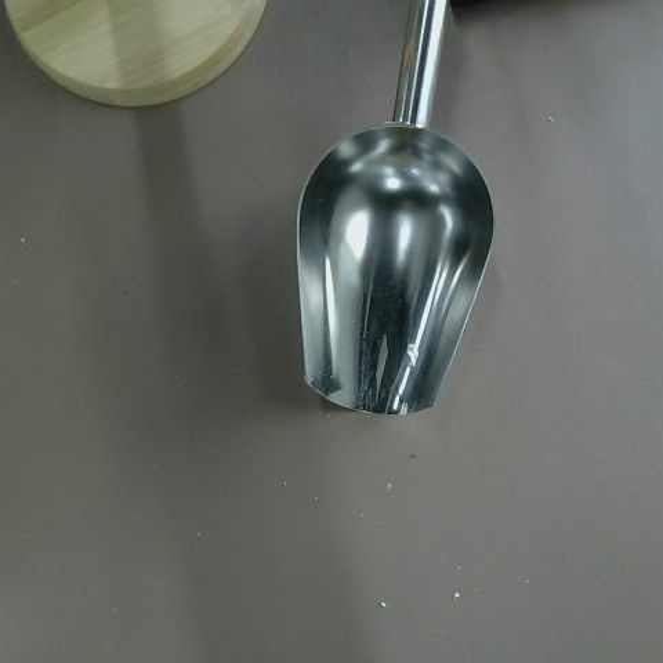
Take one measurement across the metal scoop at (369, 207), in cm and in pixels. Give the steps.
Physical size ≈ 9.4 cm
Edge pixels: (299, 207), (491, 207)
Size in pixels = 491 - 299 = 192 px
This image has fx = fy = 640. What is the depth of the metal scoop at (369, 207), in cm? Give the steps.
Depth = focal length * physical size / size in pixels = 640 * 9.4 / 192 = 31.3 cm
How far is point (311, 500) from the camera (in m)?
0.347
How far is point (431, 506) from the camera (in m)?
0.345
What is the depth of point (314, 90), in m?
0.358
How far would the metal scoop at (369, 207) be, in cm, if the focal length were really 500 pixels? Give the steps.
Depth = focal length * physical size / size in pixels = 500 * 9.4 / 192 = 24.5 cm
